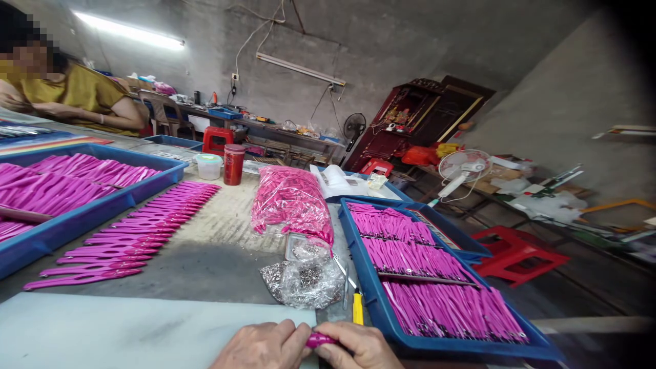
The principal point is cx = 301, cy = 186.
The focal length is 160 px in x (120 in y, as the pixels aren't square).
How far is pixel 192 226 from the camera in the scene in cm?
38.7

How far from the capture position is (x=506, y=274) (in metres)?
1.231

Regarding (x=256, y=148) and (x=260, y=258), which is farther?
(x=256, y=148)

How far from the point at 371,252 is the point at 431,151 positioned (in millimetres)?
2596

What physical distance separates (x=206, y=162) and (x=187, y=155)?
0.945 feet

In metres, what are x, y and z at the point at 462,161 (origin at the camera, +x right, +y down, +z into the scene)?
(1.609, -0.329, 1.595)

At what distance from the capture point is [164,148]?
0.739 metres

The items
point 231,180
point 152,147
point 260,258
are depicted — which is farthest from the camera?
point 152,147

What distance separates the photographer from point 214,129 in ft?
6.451

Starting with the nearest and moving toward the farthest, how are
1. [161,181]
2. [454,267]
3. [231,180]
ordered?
[454,267]
[161,181]
[231,180]

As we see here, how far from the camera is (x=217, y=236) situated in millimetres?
379

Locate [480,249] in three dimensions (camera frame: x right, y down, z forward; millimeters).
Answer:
(792, 368, 704)

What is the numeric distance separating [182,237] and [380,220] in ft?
1.737

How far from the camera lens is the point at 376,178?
34.61 inches

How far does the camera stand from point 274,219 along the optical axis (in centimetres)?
45.3

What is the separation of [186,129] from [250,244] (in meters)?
2.945

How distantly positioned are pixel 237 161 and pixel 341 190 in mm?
411

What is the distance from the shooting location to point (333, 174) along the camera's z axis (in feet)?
2.465

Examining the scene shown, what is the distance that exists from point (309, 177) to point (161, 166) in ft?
1.641

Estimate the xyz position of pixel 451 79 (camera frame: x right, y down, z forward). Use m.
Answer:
(1.827, -1.723, 1.937)

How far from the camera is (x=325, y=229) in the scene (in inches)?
17.49

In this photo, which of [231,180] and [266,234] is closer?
[266,234]
